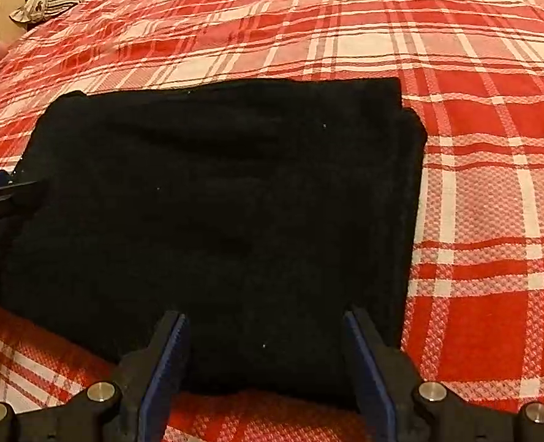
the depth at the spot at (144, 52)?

40.9 centimeters

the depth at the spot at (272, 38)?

33.8 centimeters

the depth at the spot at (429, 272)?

13.5 centimeters

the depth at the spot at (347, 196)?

14.9 centimeters

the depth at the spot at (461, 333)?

11.6 centimeters

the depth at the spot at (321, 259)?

13.6 centimeters

